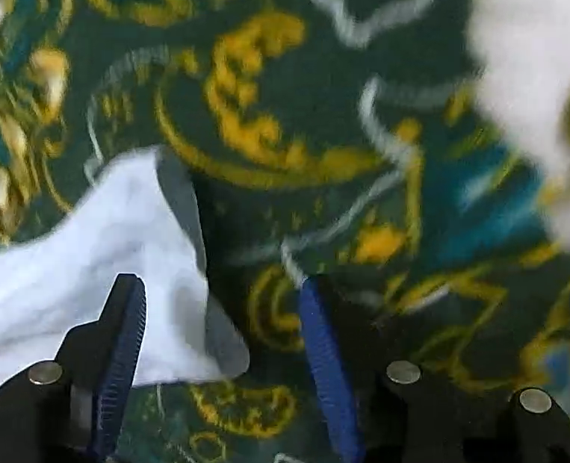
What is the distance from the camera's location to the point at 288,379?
150 mm

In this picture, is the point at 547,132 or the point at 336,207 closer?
the point at 547,132

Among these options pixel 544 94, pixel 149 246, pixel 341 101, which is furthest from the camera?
pixel 149 246

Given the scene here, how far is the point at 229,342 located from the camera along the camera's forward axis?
0.15m

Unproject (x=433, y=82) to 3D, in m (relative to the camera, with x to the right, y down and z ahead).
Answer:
(0.042, -0.039, 0.118)

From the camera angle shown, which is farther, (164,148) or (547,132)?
(164,148)

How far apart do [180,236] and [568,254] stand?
0.12 meters

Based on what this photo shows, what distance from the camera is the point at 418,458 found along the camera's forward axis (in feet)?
0.21

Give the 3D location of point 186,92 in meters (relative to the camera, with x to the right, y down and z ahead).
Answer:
(-0.032, -0.046, 0.147)

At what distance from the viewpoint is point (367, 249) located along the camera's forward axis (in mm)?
133

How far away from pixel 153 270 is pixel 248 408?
0.06m

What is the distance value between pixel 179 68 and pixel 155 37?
0.02m

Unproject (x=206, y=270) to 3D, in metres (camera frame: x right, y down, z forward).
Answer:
(-0.026, 0.013, 0.154)

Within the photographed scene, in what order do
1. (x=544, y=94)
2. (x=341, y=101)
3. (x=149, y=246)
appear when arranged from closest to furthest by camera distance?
(x=544, y=94)
(x=341, y=101)
(x=149, y=246)

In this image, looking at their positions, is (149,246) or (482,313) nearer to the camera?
(482,313)

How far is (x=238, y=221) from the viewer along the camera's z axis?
0.15 m

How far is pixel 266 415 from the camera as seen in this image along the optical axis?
0.512 feet

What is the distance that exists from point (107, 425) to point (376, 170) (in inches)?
3.71

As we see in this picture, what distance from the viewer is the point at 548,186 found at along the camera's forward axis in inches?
4.36

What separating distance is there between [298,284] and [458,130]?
0.216 feet

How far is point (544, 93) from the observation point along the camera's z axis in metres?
0.11

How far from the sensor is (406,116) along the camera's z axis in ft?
0.40

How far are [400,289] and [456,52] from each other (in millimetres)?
68
